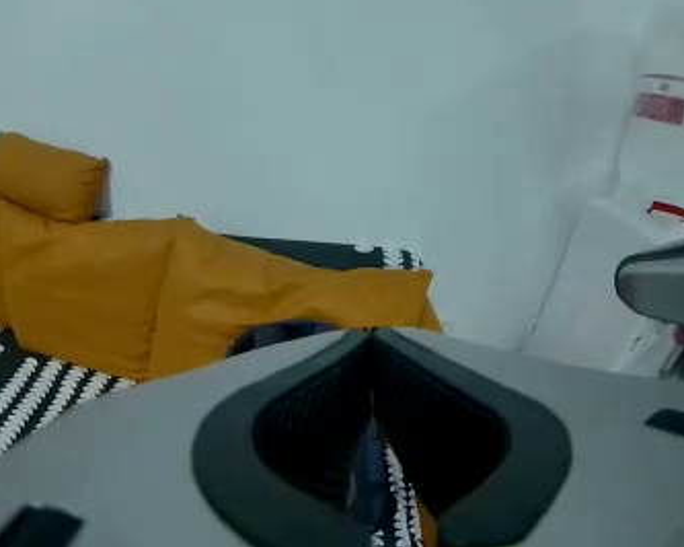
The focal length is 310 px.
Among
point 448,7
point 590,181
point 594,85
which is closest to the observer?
point 448,7

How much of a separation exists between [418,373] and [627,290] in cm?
12.2

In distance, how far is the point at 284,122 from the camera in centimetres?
59.3

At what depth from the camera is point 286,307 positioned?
0.571m

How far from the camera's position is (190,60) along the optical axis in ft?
1.687

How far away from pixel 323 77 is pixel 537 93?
19.64 inches

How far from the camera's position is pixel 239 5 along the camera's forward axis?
17.89 inches

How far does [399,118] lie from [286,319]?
0.463m

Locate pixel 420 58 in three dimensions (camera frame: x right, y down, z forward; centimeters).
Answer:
(16.1, -43.3, 51.8)

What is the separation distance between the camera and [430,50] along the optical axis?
509 millimetres

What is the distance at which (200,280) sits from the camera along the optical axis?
0.536 meters

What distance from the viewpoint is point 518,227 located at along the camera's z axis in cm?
73.5

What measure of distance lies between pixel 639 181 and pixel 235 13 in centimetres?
98.2

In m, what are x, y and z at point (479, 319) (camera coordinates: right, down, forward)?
(0.401, 0.150, 0.895)

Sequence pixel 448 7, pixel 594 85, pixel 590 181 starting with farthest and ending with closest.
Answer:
pixel 590 181 → pixel 594 85 → pixel 448 7

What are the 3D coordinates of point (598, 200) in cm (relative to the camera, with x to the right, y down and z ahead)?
(64.8, -14.5, 62.8)

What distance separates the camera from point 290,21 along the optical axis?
1.566 ft

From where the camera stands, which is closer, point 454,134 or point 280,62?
point 280,62

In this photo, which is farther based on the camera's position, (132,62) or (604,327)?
(604,327)

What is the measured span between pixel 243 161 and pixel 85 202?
1.296ft

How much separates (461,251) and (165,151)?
0.759 metres

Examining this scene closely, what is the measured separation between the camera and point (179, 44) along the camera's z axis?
49.3cm

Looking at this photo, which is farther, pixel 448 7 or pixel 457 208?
pixel 457 208
